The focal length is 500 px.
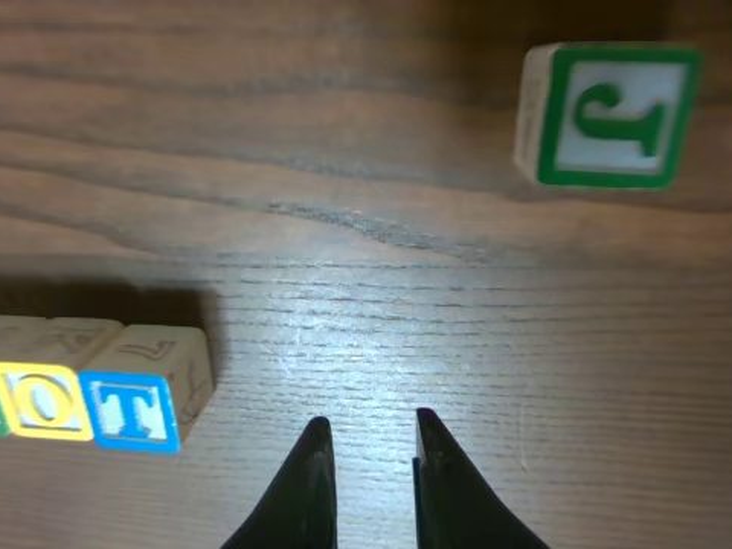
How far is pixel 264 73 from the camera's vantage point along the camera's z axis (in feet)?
0.462

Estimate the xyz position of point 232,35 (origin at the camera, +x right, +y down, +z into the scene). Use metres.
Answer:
(-0.038, -0.067, 0.138)

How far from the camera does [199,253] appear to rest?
165 mm

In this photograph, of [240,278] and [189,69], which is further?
[240,278]

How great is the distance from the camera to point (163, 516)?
0.715 ft

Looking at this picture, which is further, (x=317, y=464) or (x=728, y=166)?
(x=728, y=166)

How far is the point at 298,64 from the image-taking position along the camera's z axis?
139 millimetres

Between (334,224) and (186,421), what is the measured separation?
0.271 feet

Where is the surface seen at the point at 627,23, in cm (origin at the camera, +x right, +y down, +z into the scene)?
(6.7, -6.4, 12.7)

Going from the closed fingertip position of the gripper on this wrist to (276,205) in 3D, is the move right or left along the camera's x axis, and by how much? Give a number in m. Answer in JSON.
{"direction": "left", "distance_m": 0.026}

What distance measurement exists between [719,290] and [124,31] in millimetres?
193

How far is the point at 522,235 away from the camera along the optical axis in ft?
0.496

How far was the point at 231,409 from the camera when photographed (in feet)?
0.623

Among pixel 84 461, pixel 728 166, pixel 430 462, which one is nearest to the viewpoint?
pixel 430 462

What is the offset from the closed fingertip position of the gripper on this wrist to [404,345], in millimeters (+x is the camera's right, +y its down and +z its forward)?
(15, -10, 76)

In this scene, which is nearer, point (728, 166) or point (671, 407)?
point (728, 166)

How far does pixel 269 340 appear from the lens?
17.6 centimetres

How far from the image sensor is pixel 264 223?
159mm

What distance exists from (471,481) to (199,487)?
0.580 ft

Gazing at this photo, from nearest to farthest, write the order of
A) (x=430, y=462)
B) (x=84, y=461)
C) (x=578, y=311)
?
(x=430, y=462) → (x=578, y=311) → (x=84, y=461)

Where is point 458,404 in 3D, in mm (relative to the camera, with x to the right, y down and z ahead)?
(33, 47, 178)

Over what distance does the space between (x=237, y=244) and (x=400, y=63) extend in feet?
0.249

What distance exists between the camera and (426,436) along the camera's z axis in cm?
8.3

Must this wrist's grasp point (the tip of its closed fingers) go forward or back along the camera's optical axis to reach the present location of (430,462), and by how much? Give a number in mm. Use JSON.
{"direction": "back", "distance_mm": 22}

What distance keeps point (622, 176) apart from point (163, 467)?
200 mm

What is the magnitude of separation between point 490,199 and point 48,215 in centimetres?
14.7

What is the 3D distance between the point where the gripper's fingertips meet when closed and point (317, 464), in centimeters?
2.3
